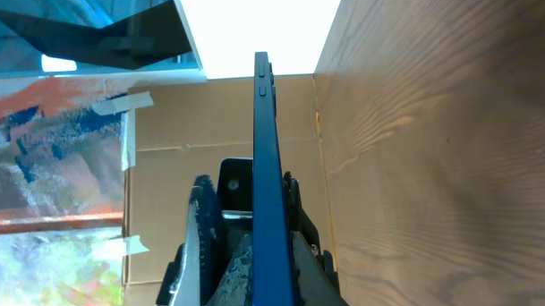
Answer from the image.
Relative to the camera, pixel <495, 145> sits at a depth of 0.26m.
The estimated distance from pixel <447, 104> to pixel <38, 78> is 1.12m.
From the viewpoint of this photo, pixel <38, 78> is 0.90m away.
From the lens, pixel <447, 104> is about 0.32m away.
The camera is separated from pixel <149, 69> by 0.92m.
